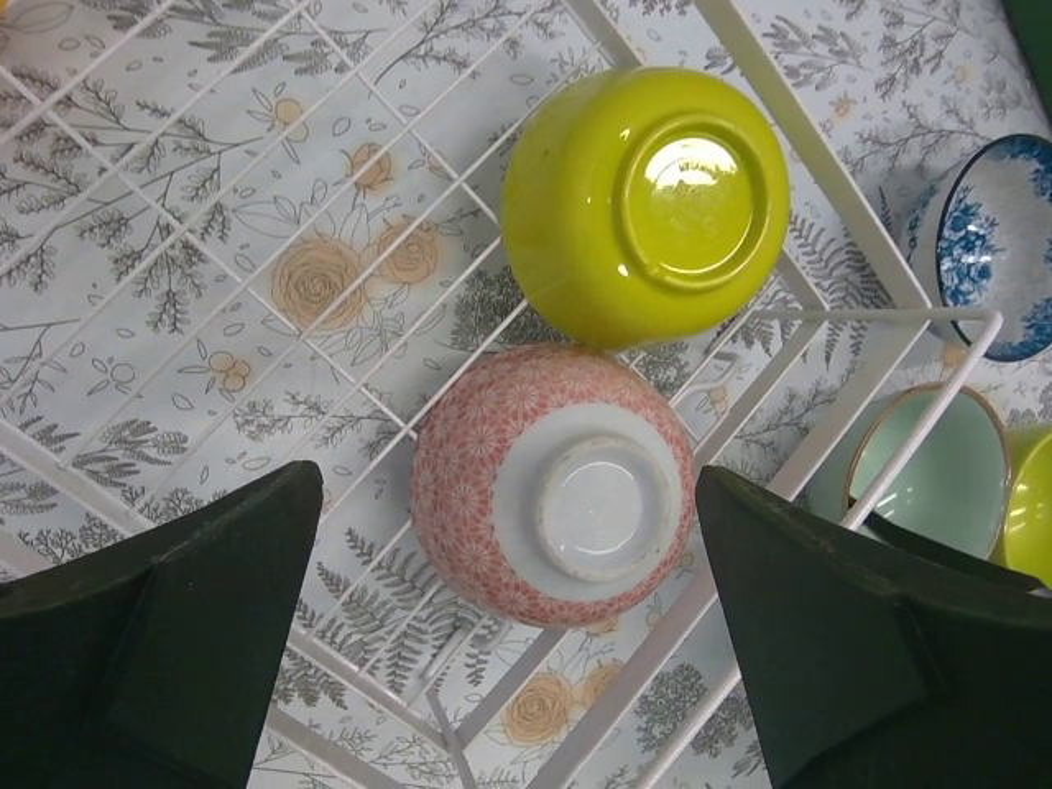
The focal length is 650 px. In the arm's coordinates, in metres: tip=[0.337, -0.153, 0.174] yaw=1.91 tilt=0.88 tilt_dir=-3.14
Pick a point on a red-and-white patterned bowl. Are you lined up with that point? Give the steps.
Red-and-white patterned bowl: pixel (553, 464)
Where the gripper would land if lowered vertically: (407, 430)
Gap right in the picture ≈ 0.036 m
Gap up in the picture ≈ -0.006 m
Picture right, in the arm's axes = (cos(yaw), sin(yaw)) = (cos(1.91), sin(1.91)) = (-0.333, 0.943)
Picture up, in the arm's axes = (-sin(yaw), cos(yaw)) = (-0.943, -0.333)
Move = gap right × picture right + gap up × picture up = 0.036 × (-0.333, 0.943) + (-0.006) × (-0.943, -0.333) = (-0.006, 0.036) m
Target = tip + move = (0.337, -0.153) + (-0.006, 0.036) = (0.331, -0.117) m
Length of the move = √((-0.006)² + 0.036²) = 0.036 m
Lined up (within 0.02 m)? 0.036 ≥ 0.02, so no
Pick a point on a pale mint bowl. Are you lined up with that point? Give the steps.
Pale mint bowl: pixel (947, 497)
Where the gripper would land if lowered vertically: (407, 430)
Gap right in the picture ≈ 0.308 m
Gap up in the picture ≈ -0.049 m
Picture right, in the arm's axes = (cos(yaw), sin(yaw)) = (cos(1.91), sin(1.91)) = (-0.333, 0.943)
Picture up, in the arm's axes = (-sin(yaw), cos(yaw)) = (-0.943, -0.333)
Move = gap right × picture right + gap up × picture up = 0.308 × (-0.333, 0.943) + (-0.049) × (-0.943, -0.333) = (-0.056, 0.307) m
Target = tip + move = (0.337, -0.153) + (-0.056, 0.307) = (0.281, 0.154) m
Length of the move = √((-0.056)² + 0.307²) = 0.312 m
Lined up (within 0.02 m)? 0.312 ≥ 0.02, so no
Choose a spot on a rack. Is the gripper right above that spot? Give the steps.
Rack: pixel (415, 702)
Where the gripper would land if lowered vertically: (407, 430)
Gap right in the picture ≈ 0.014 m
Gap up in the picture ≈ -0.138 m
Picture right, in the arm's axes = (cos(yaw), sin(yaw)) = (cos(1.91), sin(1.91)) = (-0.333, 0.943)
Picture up, in the arm's axes = (-sin(yaw), cos(yaw)) = (-0.943, -0.333)
Move = gap right × picture right + gap up × picture up = 0.014 × (-0.333, 0.943) + (-0.138) × (-0.943, -0.333) = (0.125, 0.059) m
Target = tip + move = (0.337, -0.153) + (0.125, 0.059) = (0.462, -0.094) m
Length of the move = √(0.125² + 0.059²) = 0.138 m
Lined up (within 0.02 m)? 0.138 ≥ 0.02, so no
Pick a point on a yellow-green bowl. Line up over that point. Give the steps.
Yellow-green bowl: pixel (645, 221)
Where the gripper would land if lowered vertically: (407, 430)
Gap right in the picture ≈ 0.068 m
Gap up in the picture ≈ 0.073 m
Picture right, in the arm's axes = (cos(yaw), sin(yaw)) = (cos(1.91), sin(1.91)) = (-0.333, 0.943)
Picture up, in the arm's axes = (-sin(yaw), cos(yaw)) = (-0.943, -0.333)
Move = gap right × picture right + gap up × picture up = 0.068 × (-0.333, 0.943) + 0.073 × (-0.943, -0.333) = (-0.091, 0.040) m
Target = tip + move = (0.337, -0.153) + (-0.091, 0.040) = (0.246, -0.113) m
Length of the move = √((-0.091)² + 0.040²) = 0.099 m
Already lined up (within 0.02 m)? 0.099 ≥ 0.02, so no
